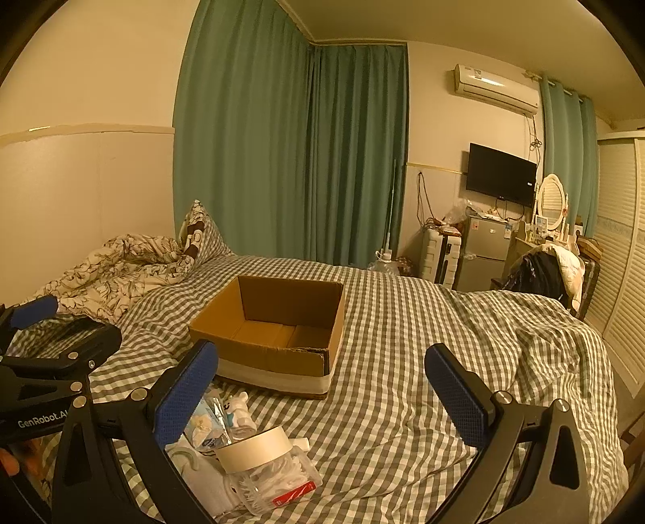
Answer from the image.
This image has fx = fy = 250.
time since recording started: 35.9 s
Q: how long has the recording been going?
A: 35.9 s
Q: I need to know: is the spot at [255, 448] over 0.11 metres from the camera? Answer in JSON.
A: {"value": true}
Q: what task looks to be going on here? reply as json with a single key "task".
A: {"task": "probably packing the loose items on the bed into the cardboard box"}
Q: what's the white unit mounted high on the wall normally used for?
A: it's an air conditioner, used for cooling the air in the room.
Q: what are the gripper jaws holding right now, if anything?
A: nothing, they're open and empty
